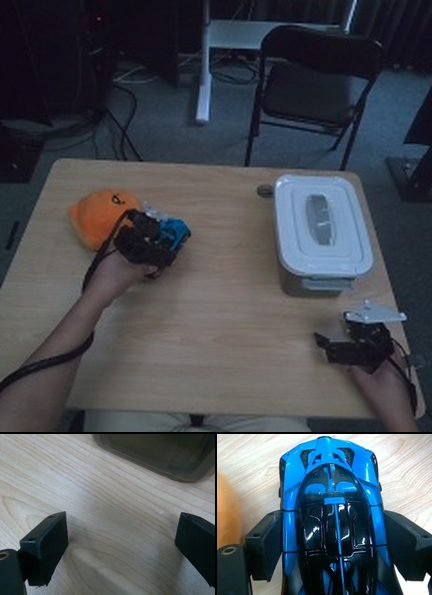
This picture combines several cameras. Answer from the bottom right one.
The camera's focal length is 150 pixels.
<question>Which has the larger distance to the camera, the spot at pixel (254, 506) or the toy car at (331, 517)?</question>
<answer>spot at pixel (254, 506)</answer>
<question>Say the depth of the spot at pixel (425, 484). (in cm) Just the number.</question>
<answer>18.4</answer>
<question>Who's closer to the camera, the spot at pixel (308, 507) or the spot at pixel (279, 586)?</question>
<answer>spot at pixel (308, 507)</answer>
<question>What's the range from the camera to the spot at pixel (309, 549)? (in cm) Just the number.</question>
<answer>7.4</answer>
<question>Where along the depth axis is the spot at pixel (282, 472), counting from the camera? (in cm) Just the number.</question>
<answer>8.9</answer>
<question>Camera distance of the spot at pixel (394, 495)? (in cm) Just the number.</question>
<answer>17.8</answer>
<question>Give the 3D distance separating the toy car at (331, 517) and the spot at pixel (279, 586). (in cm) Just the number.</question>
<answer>11.1</answer>
